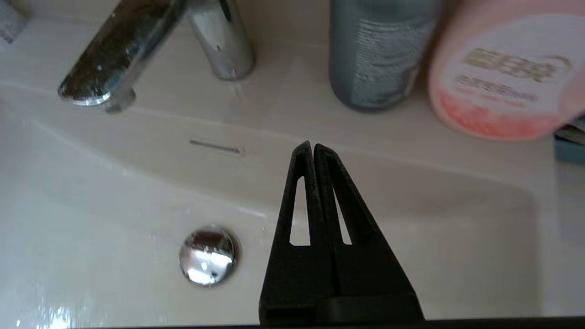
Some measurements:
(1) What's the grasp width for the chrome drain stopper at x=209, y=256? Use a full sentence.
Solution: Side to side, the width of the chrome drain stopper at x=209, y=256 is about 6.7 centimeters.
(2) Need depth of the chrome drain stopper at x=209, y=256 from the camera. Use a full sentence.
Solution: From where the picture was taken, the chrome drain stopper at x=209, y=256 is about 33.6 centimeters away.
